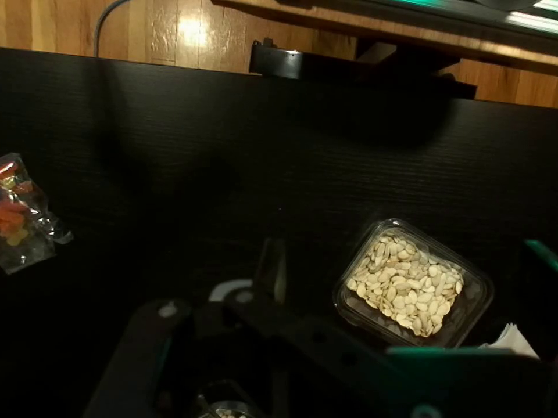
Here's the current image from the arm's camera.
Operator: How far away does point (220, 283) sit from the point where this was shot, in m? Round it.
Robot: About 0.59 m.
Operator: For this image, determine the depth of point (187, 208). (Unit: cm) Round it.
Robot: About 57 cm.
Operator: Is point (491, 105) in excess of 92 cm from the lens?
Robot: No.
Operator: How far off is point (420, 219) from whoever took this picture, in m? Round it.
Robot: About 0.57 m.
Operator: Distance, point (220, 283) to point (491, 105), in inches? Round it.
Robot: About 17 in.
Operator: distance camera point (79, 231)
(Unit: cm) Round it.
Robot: About 58 cm.
